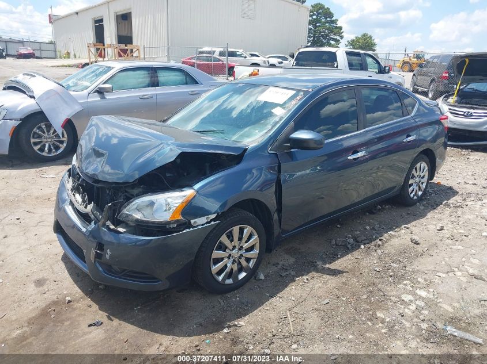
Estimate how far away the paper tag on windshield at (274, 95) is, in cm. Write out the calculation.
Opposite edges: (257, 99), (295, 91)
Physical size ≈ 39.7 cm
Apparent size = √((295 − 257)² + (99 − 91)²) = 39 px
Focal length ≈ 390 px
Distance from the camera = focal length × physical size / apparent size = 390 × 39.7 / 39 = 397.0 cm
